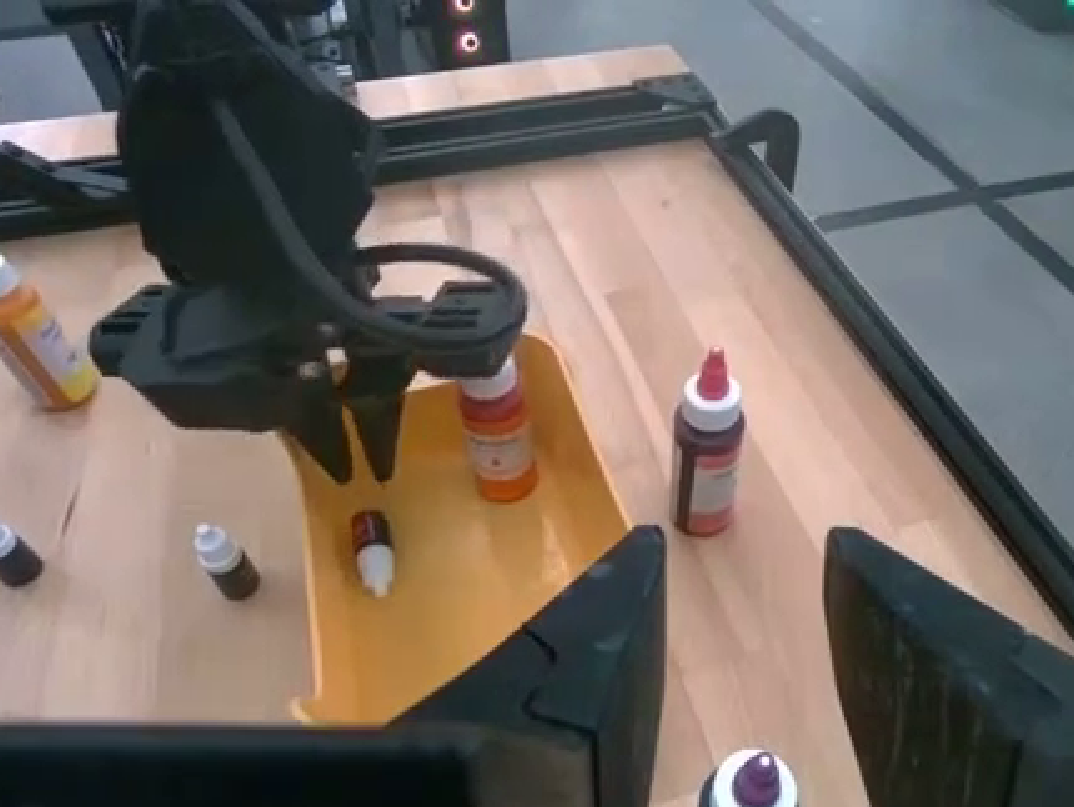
Prompt: If the orange bottle at x=508, y=478 shifted slightly right in the frame, would the horizontal distance between the orange bottle at x=508, y=478 and the red-topped bottle at x=708, y=420 shrink?
Response: yes

Prompt: If a scanner swept across the photo starting from its left edge, which would it reach first, the orange bottle at x=508, y=478 or the red-topped bottle at x=708, y=420?
Response: the orange bottle

